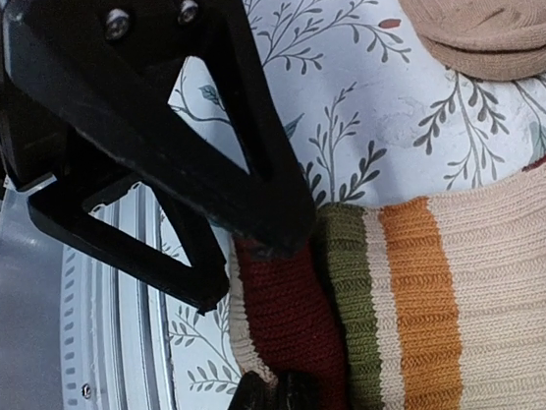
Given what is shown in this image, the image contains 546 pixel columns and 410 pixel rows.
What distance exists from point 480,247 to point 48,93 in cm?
11.3

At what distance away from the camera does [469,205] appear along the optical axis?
8.8 centimetres

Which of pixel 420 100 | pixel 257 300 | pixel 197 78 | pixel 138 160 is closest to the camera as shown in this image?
pixel 138 160

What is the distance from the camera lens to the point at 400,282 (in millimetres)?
89

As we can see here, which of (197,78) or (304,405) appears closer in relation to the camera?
(304,405)

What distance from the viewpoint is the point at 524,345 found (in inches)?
2.55

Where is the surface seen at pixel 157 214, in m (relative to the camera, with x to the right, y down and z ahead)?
(-0.065, 0.005, 0.182)

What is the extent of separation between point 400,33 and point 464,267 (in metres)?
0.107

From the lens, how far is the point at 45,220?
9.7 cm

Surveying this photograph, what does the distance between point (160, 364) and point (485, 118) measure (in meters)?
0.174

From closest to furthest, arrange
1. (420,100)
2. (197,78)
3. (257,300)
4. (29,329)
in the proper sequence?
(257,300) → (420,100) → (197,78) → (29,329)

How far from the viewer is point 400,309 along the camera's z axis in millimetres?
86

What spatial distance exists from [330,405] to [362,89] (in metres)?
0.119

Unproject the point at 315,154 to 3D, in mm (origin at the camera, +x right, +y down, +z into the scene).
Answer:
(17, -20, 135)

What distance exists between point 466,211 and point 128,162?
0.091 m

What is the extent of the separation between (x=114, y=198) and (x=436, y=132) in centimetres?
12.2

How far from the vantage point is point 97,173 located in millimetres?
112

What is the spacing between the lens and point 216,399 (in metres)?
0.121

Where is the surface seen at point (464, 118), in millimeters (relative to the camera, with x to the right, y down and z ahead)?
(69, -31, 104)

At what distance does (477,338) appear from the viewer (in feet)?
0.239

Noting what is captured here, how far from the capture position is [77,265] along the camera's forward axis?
218 mm

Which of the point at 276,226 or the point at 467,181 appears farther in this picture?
the point at 467,181
